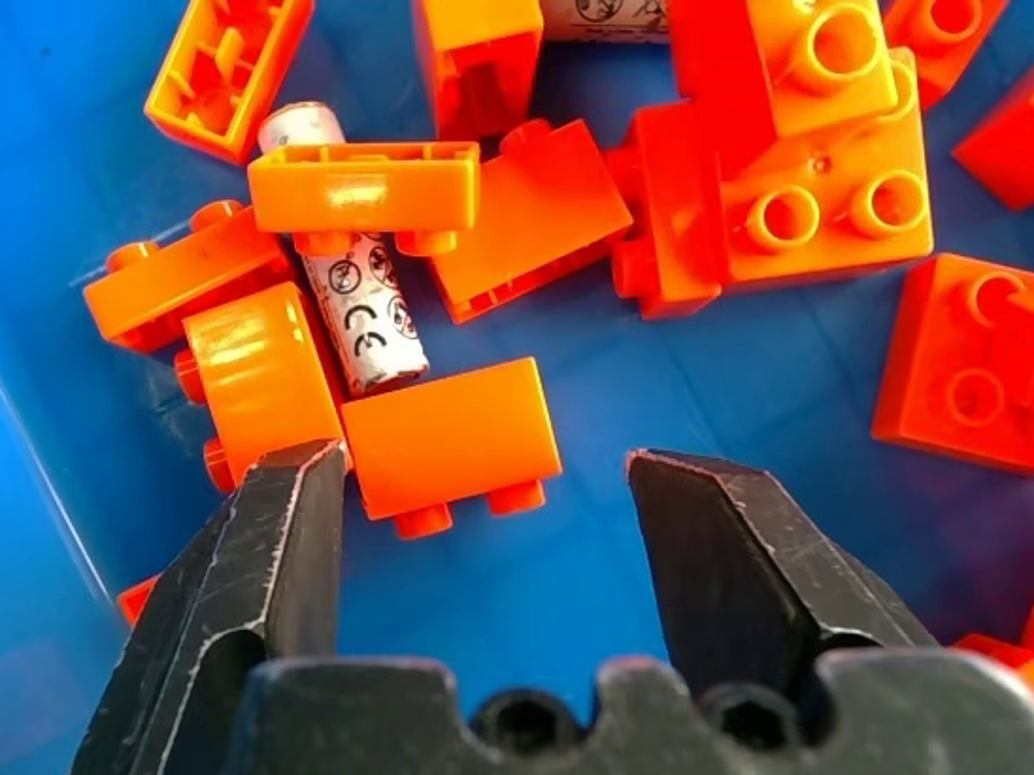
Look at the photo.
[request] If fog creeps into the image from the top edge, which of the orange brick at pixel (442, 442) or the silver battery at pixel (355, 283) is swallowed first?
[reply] the silver battery
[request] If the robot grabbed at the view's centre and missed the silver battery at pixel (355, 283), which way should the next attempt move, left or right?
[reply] left
